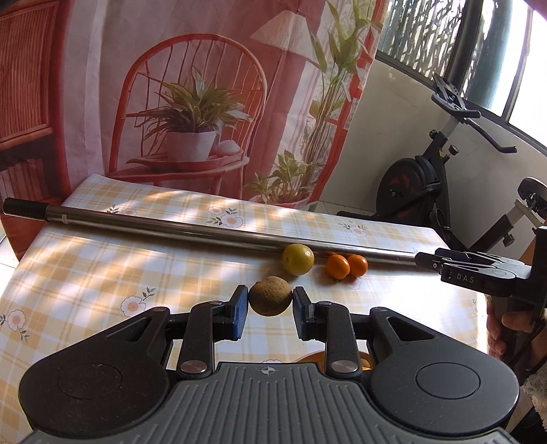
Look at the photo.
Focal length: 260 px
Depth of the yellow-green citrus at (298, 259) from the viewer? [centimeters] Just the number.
35.8
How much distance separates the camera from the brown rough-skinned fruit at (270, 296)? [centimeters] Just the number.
14.0
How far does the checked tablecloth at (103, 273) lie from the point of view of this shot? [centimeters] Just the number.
28.3
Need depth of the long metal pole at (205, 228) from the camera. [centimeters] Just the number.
37.0
